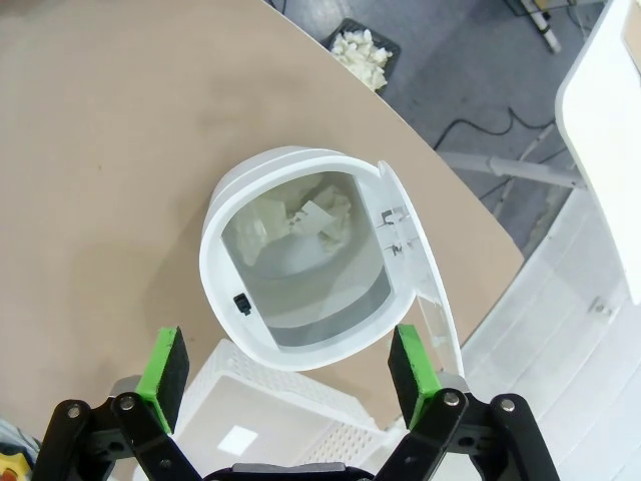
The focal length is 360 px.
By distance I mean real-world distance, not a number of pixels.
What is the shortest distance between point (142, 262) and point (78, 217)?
0.076 metres

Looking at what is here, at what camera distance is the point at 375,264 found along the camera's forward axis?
28.8 centimetres

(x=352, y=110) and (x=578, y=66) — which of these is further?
(x=578, y=66)

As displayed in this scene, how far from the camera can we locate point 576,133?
411mm

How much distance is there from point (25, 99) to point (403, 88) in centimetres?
120.9

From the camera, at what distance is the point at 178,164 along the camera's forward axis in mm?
297

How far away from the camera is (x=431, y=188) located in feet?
1.204

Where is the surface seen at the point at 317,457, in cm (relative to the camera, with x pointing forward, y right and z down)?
(42.5, -0.3, 26.9)

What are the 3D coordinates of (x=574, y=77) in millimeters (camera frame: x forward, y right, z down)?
(383, 358, -245)

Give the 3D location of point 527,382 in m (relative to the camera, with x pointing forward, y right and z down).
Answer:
(1.189, 0.799, 0.506)

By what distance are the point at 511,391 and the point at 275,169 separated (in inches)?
55.75

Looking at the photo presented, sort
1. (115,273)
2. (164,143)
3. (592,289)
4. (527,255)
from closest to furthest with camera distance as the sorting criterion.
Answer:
(164,143) → (115,273) → (592,289) → (527,255)

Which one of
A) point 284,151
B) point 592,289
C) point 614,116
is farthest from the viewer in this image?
point 592,289

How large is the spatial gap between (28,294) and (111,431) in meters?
0.323

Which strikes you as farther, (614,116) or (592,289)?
(592,289)

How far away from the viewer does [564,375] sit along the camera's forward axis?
1.082m

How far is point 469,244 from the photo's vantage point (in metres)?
0.404

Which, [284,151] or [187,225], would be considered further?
[187,225]

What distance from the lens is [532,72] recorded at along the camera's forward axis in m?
1.317

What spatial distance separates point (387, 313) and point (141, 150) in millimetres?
243

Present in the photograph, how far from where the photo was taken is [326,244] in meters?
0.343

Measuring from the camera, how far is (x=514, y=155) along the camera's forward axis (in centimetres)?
142.0

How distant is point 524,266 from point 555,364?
0.547 m
